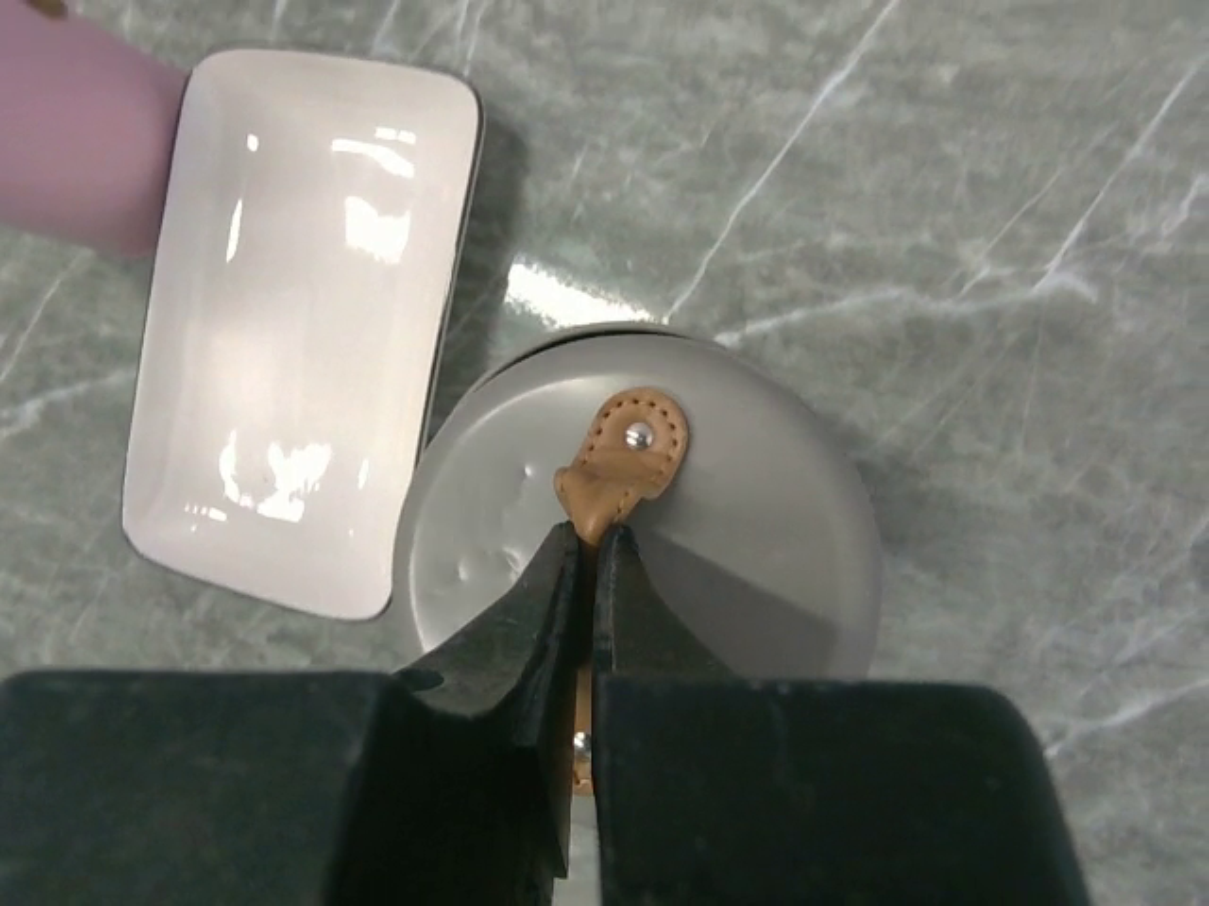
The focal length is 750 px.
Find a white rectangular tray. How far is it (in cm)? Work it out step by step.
Position in the image: (322, 180)
Opposite edges: (240, 591), (344, 60)
Apparent size = sqrt((344 - 240)**2 + (591 - 60)**2) = 541 px
Real size ~ 24.9 cm
Distance from the camera = focal length * real size / apparent size = 750 * 24.9 / 541 = 34.5 cm
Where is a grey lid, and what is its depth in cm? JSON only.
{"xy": [762, 552], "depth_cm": 14.5}
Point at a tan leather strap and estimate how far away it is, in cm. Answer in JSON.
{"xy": [635, 444], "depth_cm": 14.6}
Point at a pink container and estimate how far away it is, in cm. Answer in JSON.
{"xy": [89, 104], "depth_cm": 31.2}
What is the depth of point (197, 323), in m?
0.357
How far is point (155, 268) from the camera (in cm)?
35.1
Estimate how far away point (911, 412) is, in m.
0.310
